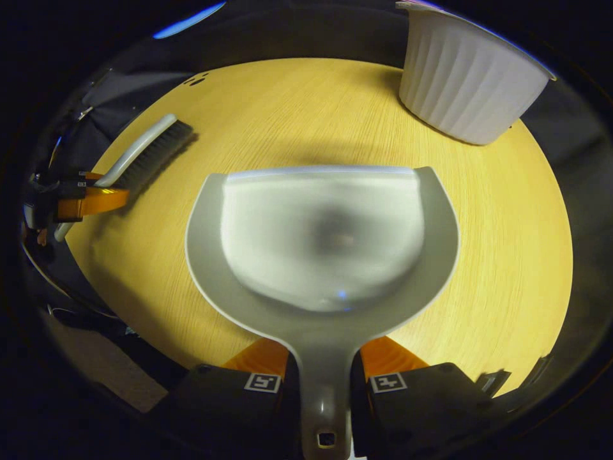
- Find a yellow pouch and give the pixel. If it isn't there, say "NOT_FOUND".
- NOT_FOUND
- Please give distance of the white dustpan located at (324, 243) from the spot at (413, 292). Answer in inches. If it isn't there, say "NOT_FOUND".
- 3.2 in
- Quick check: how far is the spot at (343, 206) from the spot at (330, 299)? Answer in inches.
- 3.4 in
